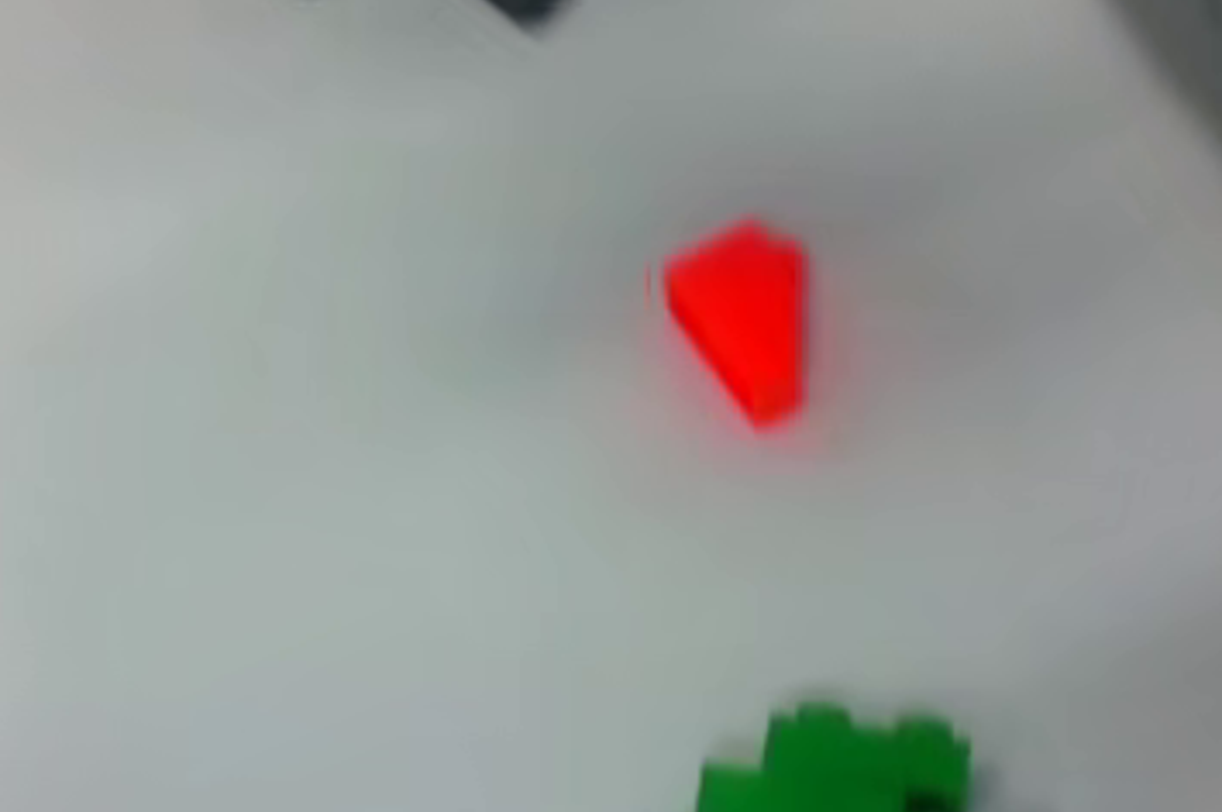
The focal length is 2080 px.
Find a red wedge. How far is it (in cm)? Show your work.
Pixel: (741, 318)
Edge pixels: (734, 225), (734, 407)
Size in the image = 407 − 225 = 182 px
Actual size ≈ 3.2 cm
Distance = focal length × actual size / size in the image = 2080 × 3.2 / 182 = 36.6 cm
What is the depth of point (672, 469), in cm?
37.2
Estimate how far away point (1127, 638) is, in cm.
34.1
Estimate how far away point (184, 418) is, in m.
0.40
